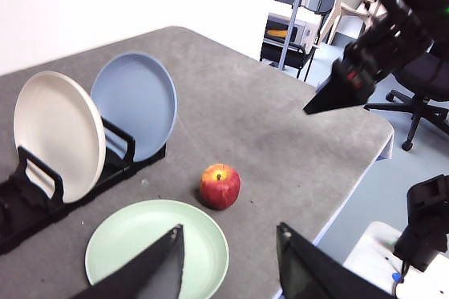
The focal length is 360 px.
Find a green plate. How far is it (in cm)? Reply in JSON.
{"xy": [133, 232], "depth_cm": 57.1}
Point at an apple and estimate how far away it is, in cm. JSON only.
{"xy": [220, 186], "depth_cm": 59.4}
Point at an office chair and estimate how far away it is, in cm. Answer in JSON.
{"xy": [434, 90], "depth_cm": 219.6}
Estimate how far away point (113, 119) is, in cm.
68.5
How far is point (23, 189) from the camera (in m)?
0.59
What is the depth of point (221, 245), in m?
0.56
